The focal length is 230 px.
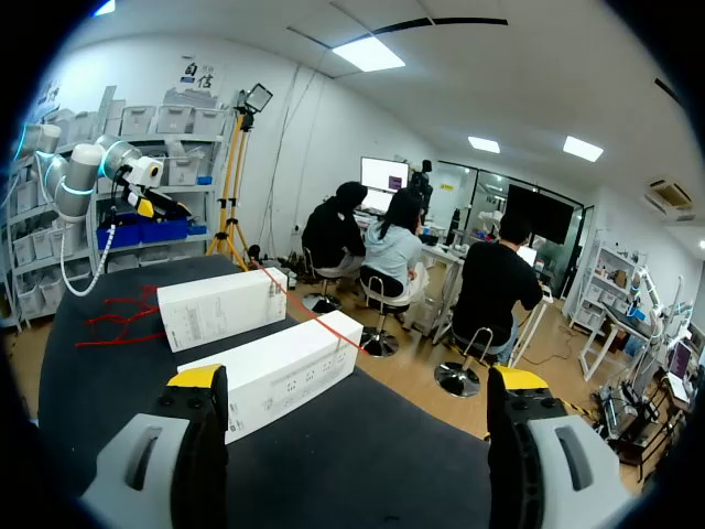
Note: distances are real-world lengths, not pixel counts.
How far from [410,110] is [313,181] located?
2114mm

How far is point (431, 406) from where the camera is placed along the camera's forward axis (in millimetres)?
1203

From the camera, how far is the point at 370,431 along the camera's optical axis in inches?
11.28

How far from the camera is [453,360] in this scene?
1661mm

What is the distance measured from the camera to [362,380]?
0.387 metres

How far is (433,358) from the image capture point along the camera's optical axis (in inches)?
65.51

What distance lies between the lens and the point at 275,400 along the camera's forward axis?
0.842 feet

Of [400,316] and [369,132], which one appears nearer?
[400,316]

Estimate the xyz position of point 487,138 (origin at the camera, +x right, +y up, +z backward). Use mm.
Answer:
(2323, 2356, -3219)

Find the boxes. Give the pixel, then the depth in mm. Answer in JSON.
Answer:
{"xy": [281, 369], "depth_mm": 249}

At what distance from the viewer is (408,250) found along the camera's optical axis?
130.7cm

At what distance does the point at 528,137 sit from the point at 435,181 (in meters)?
3.128

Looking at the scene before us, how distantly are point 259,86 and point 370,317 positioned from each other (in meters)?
2.219

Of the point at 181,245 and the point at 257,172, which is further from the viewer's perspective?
the point at 257,172

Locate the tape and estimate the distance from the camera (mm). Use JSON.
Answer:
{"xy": [325, 324], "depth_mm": 343}

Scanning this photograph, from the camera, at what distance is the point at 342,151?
3092mm

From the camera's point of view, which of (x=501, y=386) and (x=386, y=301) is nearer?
(x=501, y=386)

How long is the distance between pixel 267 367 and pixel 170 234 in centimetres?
180.5

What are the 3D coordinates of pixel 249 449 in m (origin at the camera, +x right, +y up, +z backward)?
(-0.143, -0.236, -0.212)
